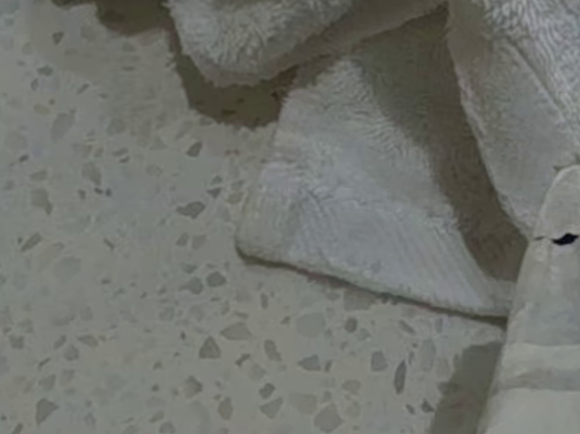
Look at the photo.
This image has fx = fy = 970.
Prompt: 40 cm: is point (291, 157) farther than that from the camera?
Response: No

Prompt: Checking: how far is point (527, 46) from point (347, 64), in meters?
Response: 0.050

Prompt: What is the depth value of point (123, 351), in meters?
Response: 0.187

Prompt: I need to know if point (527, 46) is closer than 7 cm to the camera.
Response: No

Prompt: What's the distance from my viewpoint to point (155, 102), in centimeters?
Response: 20.6

